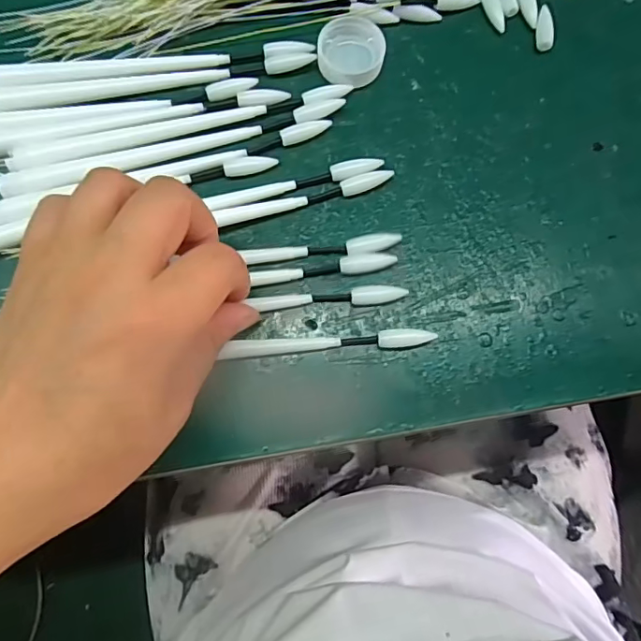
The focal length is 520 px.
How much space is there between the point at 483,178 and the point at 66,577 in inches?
38.26

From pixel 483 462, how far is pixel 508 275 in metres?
0.235

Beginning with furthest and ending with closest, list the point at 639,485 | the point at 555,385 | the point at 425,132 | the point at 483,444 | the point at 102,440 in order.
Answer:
the point at 639,485
the point at 483,444
the point at 425,132
the point at 555,385
the point at 102,440

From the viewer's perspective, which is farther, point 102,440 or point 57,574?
point 57,574

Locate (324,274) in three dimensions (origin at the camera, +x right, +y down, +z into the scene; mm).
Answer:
(2, -21, 235)

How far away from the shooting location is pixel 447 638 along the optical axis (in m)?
0.291

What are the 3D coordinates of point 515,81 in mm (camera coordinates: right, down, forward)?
(97, -119, 256)

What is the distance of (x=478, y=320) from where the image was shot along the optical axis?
0.758ft

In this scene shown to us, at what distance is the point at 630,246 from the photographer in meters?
0.239

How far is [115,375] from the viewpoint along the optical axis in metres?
0.154

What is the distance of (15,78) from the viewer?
0.244m

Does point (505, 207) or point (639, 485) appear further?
point (639, 485)

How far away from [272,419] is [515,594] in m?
0.215

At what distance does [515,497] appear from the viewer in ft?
1.347

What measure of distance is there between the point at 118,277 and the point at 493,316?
157 mm

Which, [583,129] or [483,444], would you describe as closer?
[583,129]

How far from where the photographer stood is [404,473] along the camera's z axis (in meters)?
0.433

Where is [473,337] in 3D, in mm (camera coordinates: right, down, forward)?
(67, 7, 230)

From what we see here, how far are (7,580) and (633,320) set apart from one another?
1.032 m

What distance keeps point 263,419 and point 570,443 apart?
0.313 metres

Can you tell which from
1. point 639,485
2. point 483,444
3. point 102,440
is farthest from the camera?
point 639,485

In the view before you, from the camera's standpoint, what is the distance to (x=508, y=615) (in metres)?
0.299

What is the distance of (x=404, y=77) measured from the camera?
254 millimetres
